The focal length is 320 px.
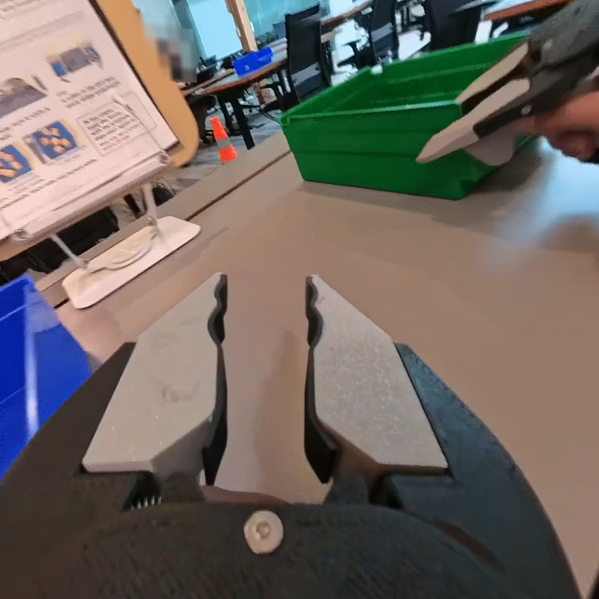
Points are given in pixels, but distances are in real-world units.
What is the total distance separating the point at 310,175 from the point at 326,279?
26.3cm

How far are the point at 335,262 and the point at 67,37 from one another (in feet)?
1.314

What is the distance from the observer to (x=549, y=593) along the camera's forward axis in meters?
0.050

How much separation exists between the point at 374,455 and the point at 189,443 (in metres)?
0.038

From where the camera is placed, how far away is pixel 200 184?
72.5 cm

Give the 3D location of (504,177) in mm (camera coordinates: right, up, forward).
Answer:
(224, 134, 387)

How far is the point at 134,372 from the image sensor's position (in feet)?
0.258

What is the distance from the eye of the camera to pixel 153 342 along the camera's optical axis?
8.9 centimetres

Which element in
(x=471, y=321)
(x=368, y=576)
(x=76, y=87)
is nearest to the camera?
(x=368, y=576)

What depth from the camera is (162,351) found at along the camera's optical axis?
0.086 meters

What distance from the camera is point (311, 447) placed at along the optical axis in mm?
76

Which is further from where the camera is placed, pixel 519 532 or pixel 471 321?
pixel 471 321

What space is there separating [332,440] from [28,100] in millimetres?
483

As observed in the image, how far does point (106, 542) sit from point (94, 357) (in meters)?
0.361

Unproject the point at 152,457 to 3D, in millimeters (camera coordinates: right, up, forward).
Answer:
(-29, -31, 60)

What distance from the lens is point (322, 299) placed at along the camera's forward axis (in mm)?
115

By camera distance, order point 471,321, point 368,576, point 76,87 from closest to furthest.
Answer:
point 368,576 < point 471,321 < point 76,87

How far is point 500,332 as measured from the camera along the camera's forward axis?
23.9 centimetres

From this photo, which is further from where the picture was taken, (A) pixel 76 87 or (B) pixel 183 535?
(A) pixel 76 87

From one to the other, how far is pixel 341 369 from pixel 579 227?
0.315 metres

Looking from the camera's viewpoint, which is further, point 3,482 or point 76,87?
point 76,87

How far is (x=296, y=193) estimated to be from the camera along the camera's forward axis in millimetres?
526

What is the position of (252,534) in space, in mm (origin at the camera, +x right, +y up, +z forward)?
(-8, -37, 50)
